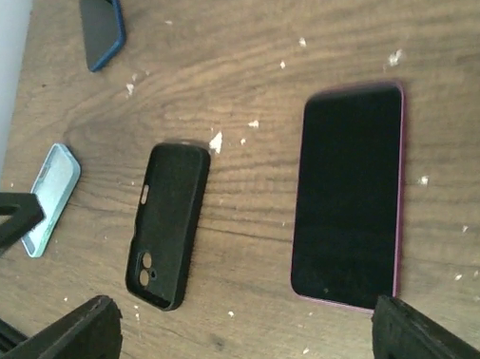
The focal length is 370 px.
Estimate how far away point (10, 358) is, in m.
0.061
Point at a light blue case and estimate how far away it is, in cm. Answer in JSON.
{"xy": [55, 182], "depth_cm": 50.1}
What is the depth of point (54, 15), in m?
0.601
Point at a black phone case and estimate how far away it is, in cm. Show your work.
Pixel: (178, 166)
Endpoints: (150, 303), (182, 144)
Size in pixels = √((182 − 150)² + (303 − 144)²) = 162 px
Actual size ≈ 15.3 cm
Depth = focal length × actual size ÷ size in pixels = 370 × 15.3 ÷ 162 = 34.9 cm
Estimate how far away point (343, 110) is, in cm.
25.4
